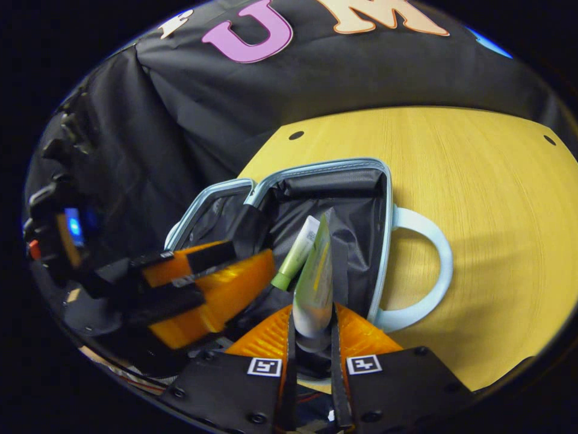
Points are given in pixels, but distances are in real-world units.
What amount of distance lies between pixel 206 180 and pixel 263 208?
23.60 inches

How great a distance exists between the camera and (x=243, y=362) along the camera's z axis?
6.0cm

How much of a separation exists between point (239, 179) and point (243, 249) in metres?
0.187

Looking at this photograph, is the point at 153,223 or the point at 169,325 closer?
the point at 169,325

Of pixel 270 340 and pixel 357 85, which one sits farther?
pixel 357 85

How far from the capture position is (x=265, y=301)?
10.75 inches

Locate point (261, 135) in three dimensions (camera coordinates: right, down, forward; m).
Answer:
(-0.123, -0.387, 0.738)

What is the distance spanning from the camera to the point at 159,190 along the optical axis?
0.750 m

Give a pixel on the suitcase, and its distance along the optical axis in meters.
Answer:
[386,229], 0.183 meters

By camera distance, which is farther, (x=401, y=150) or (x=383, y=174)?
(x=401, y=150)

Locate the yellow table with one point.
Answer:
(497, 211)

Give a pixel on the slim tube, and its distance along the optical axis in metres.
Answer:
[297, 250], 0.261 metres

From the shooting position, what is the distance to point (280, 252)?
0.319m

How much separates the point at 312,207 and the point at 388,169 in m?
0.160

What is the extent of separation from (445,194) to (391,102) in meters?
0.429

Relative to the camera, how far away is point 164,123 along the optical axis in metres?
0.585

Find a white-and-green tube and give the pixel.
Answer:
[313, 283]

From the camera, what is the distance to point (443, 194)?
0.242m

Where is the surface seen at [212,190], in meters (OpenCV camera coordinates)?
(-0.192, -0.076, 0.452)

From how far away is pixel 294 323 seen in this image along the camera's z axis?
0.341 feet

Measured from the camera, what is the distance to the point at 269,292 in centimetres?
27.9
